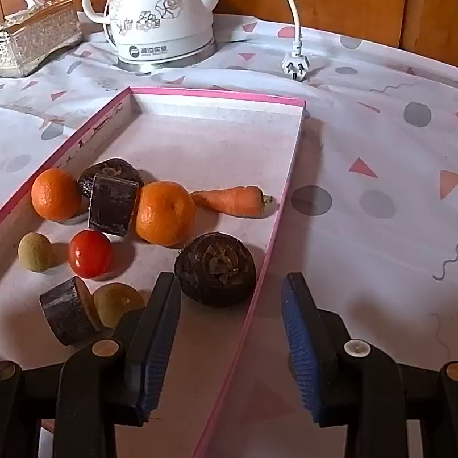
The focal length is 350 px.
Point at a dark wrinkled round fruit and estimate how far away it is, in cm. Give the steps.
Position in the image: (216, 272)
Endpoints: (200, 235), (231, 305)
Apparent span = sqrt((231 - 200)^2 + (305 - 235)^2) = 77 px
True span ≈ 4.3 cm
Distance = focal length * true span / apparent span = 350 * 4.3 / 77 = 19.5 cm
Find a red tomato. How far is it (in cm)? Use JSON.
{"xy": [90, 249], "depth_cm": 19.5}
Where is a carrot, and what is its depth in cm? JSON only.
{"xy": [238, 200], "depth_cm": 23.0}
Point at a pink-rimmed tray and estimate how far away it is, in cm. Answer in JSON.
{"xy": [198, 138], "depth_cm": 31.3}
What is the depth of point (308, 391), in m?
0.07
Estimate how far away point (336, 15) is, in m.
0.46
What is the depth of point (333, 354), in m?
0.08
